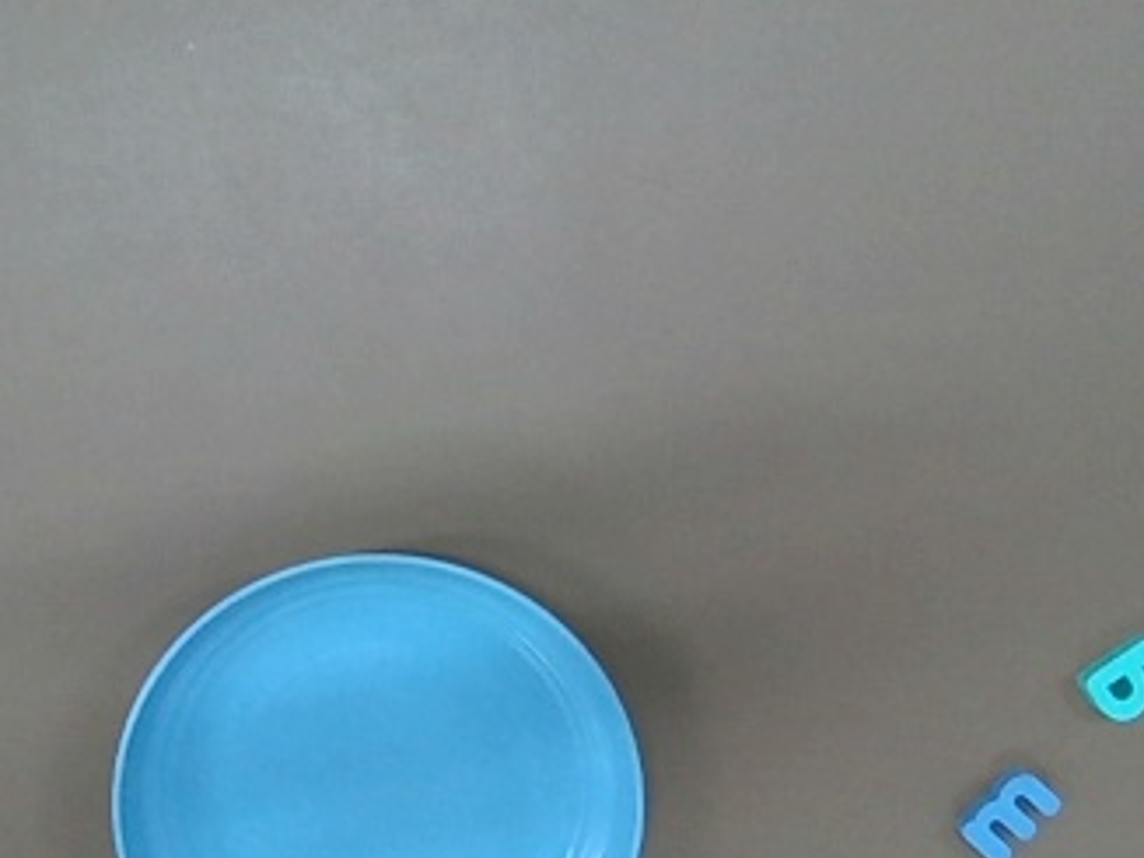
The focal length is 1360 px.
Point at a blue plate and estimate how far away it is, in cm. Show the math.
Position in the image: (376, 765)
Edge pixels: (117, 803), (641, 803)
Apparent size = 641 - 117 = 524 px
True size ~ 19.6 cm
Distance = focal length * true size / apparent size = 1360 * 19.6 / 524 = 50.9 cm
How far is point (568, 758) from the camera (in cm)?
52.0
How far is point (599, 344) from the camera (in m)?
0.50
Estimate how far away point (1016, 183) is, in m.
0.49
